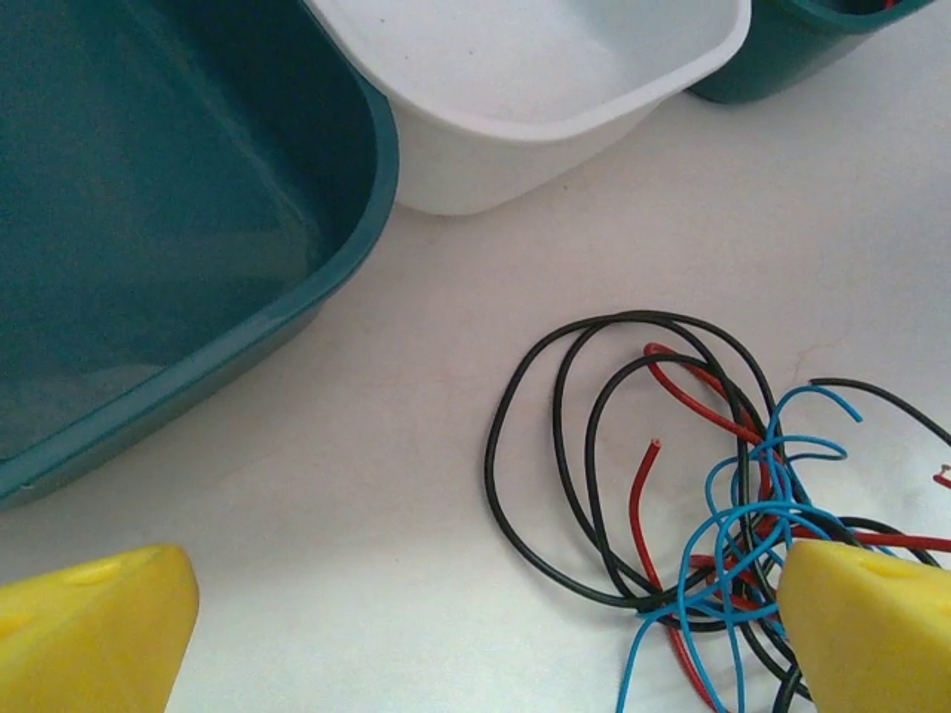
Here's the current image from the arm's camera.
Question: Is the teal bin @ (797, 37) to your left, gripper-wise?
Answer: nope

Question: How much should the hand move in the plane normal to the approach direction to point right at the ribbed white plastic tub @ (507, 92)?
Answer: right 1.0 centimeters; up 6.6 centimeters

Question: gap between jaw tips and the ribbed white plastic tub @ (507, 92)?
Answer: about 20.4 centimeters

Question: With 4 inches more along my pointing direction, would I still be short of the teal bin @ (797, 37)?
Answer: yep

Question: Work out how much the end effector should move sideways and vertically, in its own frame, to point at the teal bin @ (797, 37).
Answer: right 12.3 centimeters; up 8.6 centimeters

